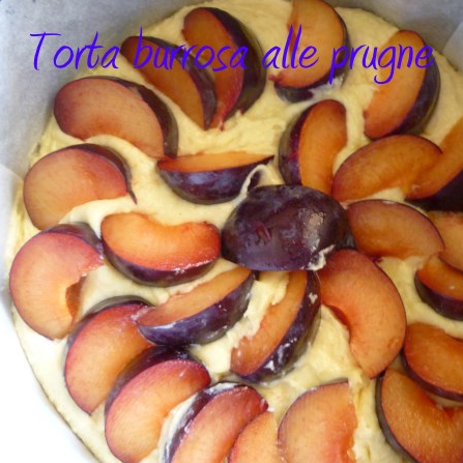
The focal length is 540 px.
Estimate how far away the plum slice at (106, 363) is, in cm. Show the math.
Opposite edges: (145, 304), (69, 394)
True size ≈ 5.3 cm
Apparent size = sqrt((145 - 69)^2 + (394 - 304)^2) = 118 px
Depth = focal length * true size / apparent size = 540 * 5.3 / 118 = 24.3 cm
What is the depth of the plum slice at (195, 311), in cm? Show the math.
Opposite edges: (138, 330), (254, 276)
True size ≈ 5.6 cm
Apparent size = sqrt((254 - 138)^2 + (330 - 276)^2) = 128 px
Depth = focal length * true size / apparent size = 540 * 5.6 / 128 = 23.6 cm
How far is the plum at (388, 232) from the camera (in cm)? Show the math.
Opposite edges: (350, 228), (439, 232)
True size ≈ 4.2 cm
Apparent size = sqrt((439 - 350)^2 + (232 - 228)^2) = 89 px
Depth = focal length * true size / apparent size = 540 * 4.2 / 89 = 25.5 cm
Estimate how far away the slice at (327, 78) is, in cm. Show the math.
Opposite edges: (347, 29), (280, 97)
True size ≈ 4.8 cm
Apparent size = sqrt((347 - 280)^2 + (97 - 29)^2) = 95 px
Depth = focal length * true size / apparent size = 540 * 4.8 / 95 = 27.3 cm
